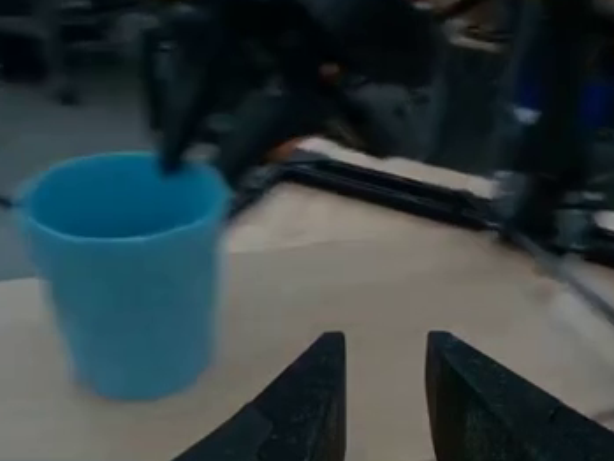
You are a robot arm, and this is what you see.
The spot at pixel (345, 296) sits 0.37 meters from the camera.
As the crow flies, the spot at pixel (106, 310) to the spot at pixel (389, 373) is 0.15 meters.
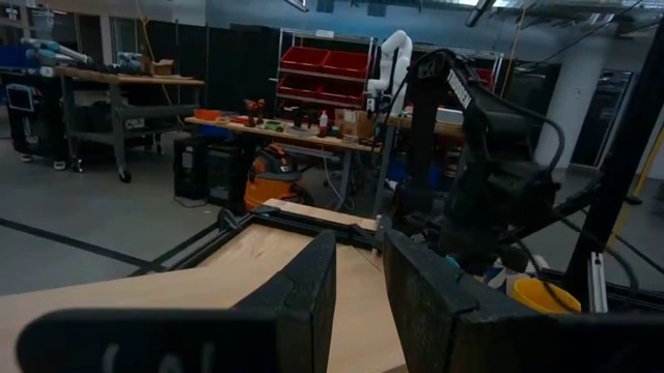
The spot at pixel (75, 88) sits 3.41 meters from the camera.
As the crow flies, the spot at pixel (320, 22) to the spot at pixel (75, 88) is 3.22 meters.
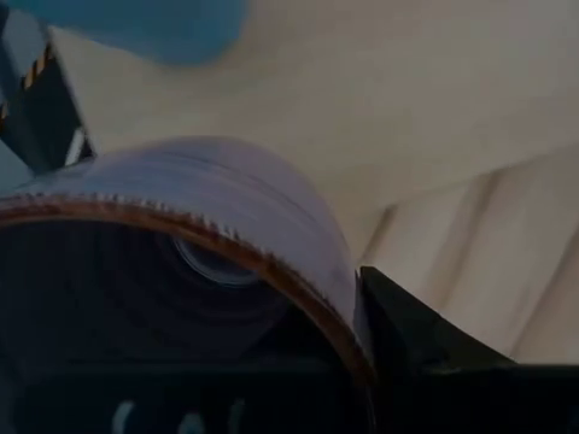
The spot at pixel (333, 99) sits 0.18 meters from the camera.
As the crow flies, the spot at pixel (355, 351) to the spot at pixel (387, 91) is 0.14 meters.
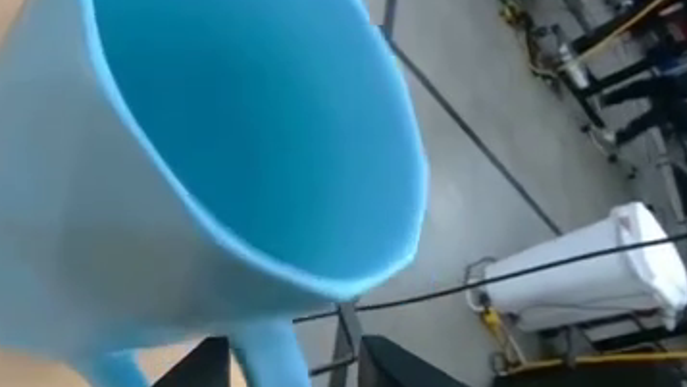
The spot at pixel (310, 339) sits 1.69 meters from the camera.
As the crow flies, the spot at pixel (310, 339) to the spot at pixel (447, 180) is 1.19 meters.
